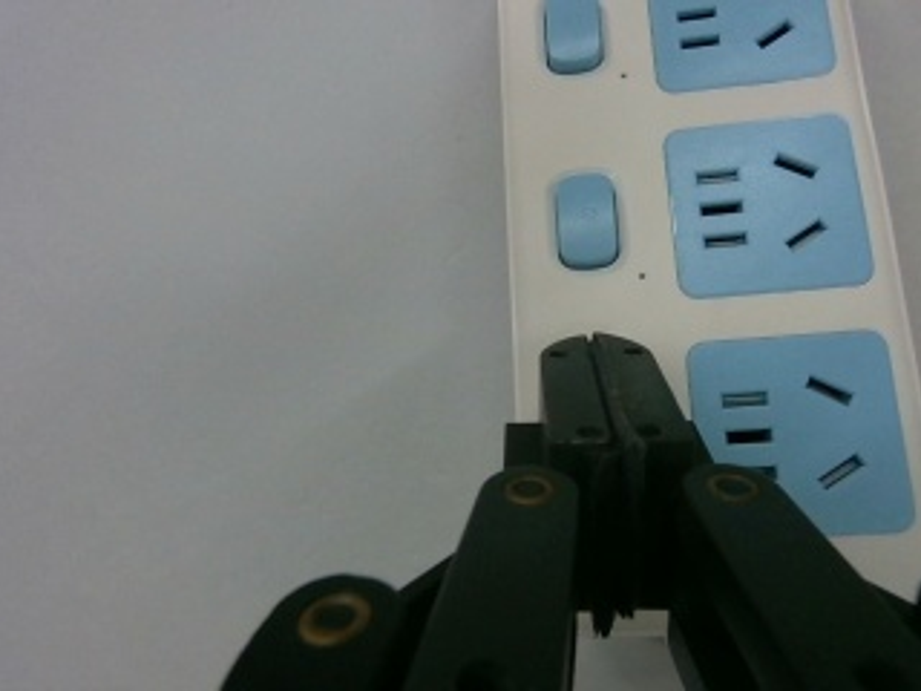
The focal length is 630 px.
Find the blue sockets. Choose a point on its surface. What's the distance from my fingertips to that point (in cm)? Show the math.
Where the fingertips would meet: pixel (594, 387), depth ≈ 11.4 cm
Blue sockets: pixel (767, 205), depth ≈ 11.6 cm
Forward = object depth - fingertip depth = 11.6 - 11.4 = 0.2 cm
Right of the fingertips ≈ 3.2 cm
Down from the fingertips ≈ -3.4 cm
Total distance = √(forward² + right² + down²) = √(0.2² + 3.2² + (-3.4)²) = 4.7 cm
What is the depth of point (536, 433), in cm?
8.7
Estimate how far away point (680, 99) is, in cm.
12.3
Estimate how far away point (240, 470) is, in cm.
14.9
